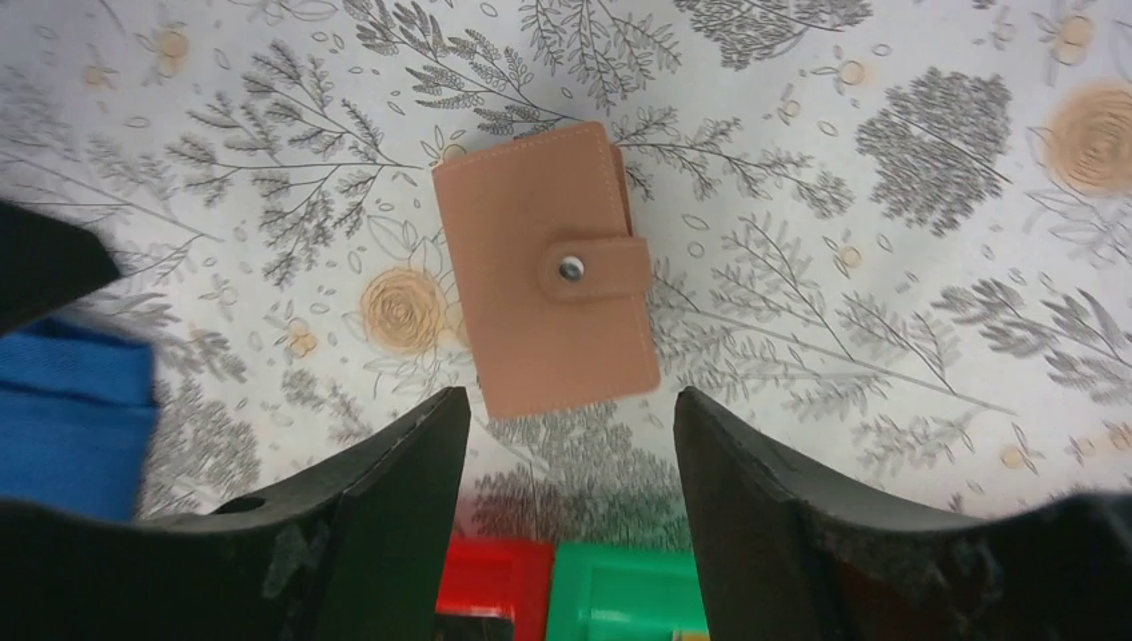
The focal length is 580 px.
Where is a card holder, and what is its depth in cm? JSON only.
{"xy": [551, 267], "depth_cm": 21.6}
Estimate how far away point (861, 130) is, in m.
0.228
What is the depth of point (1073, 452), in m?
0.234
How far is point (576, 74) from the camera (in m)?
0.238
